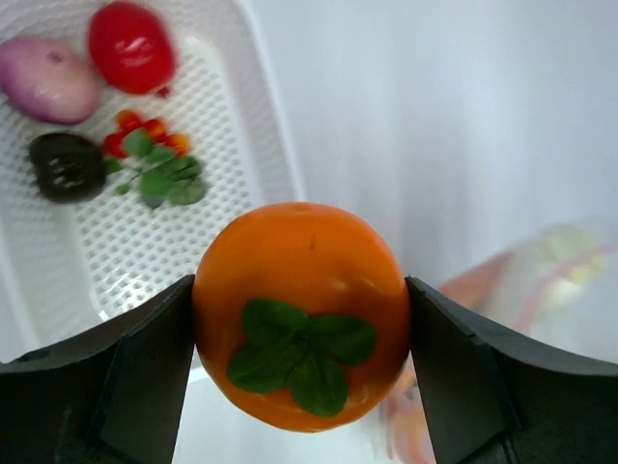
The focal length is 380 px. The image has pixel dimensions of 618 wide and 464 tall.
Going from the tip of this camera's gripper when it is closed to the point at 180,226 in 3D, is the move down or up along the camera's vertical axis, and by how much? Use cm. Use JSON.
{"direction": "up", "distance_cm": 2.8}

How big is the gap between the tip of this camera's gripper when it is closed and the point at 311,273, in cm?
4.2

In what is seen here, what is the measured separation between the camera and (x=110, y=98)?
371mm

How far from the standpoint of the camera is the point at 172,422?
0.234 ft

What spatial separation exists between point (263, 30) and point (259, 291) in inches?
16.07

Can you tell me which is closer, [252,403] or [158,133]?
[252,403]

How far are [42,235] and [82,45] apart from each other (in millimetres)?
176

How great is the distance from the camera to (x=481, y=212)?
19.85 inches

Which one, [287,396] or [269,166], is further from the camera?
[269,166]

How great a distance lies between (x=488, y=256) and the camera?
0.504 m

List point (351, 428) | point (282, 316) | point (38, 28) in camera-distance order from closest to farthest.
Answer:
point (282, 316) → point (38, 28) → point (351, 428)

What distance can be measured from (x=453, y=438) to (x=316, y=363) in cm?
4.7

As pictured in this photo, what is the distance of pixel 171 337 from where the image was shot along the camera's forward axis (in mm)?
84

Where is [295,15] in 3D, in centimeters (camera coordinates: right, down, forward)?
(-1.7, -25.8, 43.9)

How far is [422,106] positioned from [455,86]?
0.201 ft

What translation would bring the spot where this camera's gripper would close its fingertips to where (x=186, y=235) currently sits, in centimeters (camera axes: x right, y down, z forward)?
(-12.7, -1.9, 24.4)

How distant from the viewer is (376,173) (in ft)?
1.515

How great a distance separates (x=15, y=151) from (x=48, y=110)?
0.143 feet

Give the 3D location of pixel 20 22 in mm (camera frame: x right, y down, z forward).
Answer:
(-245, -179, 315)

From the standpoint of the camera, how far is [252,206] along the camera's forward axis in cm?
41.4

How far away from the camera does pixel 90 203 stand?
0.367 m

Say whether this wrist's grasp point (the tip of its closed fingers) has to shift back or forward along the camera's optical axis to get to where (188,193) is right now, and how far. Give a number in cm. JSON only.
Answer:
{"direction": "forward", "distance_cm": 24.1}

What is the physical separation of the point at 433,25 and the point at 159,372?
55.6 cm

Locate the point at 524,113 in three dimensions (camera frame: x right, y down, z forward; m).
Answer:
(0.306, -0.174, 0.532)

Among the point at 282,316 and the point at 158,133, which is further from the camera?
the point at 158,133

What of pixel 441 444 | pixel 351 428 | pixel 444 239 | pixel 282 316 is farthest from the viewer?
pixel 444 239

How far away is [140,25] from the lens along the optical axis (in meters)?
0.322
